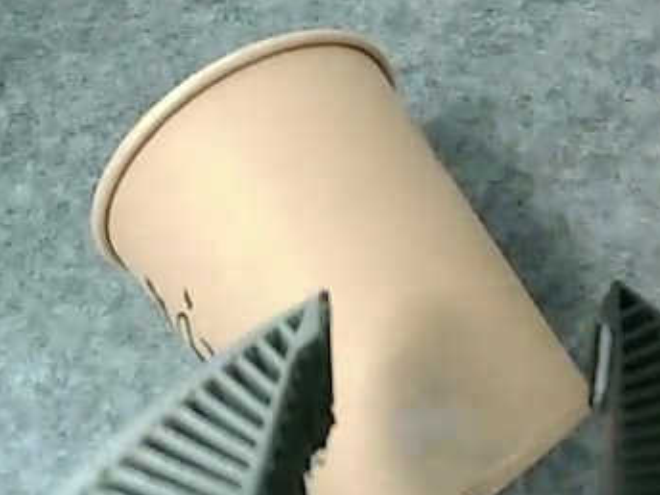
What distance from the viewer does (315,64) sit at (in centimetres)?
17.4

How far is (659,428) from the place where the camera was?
0.303 ft

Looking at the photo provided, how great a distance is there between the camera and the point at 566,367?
0.16 metres

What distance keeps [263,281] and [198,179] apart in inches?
0.95

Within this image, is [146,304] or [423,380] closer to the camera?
[423,380]

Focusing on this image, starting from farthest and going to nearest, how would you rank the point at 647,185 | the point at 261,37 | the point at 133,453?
1. the point at 261,37
2. the point at 647,185
3. the point at 133,453

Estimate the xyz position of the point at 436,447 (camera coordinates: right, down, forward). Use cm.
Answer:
(1.8, 3.4, 15.1)

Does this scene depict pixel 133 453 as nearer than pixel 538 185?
Yes

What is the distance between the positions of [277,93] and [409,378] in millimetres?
61

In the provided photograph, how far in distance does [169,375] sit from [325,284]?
3.46 inches

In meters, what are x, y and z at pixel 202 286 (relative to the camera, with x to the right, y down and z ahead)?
(-0.024, 0.007, 0.169)

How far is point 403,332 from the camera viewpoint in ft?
0.51

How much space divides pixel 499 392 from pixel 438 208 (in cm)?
3.7

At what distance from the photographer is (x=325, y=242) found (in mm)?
160

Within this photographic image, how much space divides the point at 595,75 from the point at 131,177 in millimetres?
129

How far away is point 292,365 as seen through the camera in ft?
0.36

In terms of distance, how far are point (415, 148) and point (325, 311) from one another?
0.07 meters

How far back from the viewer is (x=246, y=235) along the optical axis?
0.537 ft

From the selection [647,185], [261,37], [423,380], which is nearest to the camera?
[423,380]

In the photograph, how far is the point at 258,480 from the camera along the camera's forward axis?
0.09 m

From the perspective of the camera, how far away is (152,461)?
3.76 inches

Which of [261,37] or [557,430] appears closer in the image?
[557,430]

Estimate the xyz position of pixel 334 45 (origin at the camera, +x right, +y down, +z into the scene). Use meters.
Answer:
(0.001, -0.042, 0.179)
